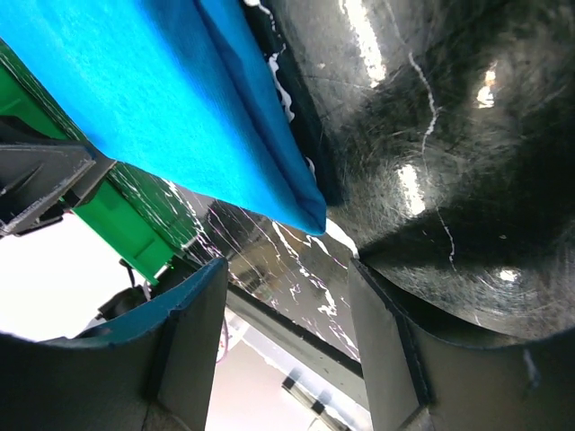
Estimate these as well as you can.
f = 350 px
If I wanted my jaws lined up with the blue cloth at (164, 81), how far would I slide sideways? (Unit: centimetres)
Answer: left 3.9 centimetres
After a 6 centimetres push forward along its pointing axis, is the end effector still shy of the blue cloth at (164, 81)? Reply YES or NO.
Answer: NO
